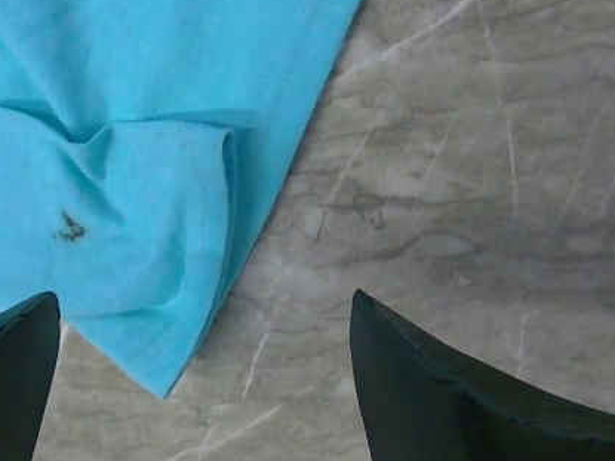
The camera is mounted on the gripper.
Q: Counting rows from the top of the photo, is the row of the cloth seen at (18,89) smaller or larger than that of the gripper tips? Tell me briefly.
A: The row number is smaller for the cloth seen at (18,89).
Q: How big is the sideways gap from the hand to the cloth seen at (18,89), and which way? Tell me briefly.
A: Looks like 6.9 cm to the left.
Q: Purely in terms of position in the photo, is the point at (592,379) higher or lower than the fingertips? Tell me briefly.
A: The point at (592,379) is lower in the photo.
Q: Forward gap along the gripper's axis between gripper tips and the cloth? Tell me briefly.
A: About 9.3 cm, forward only.
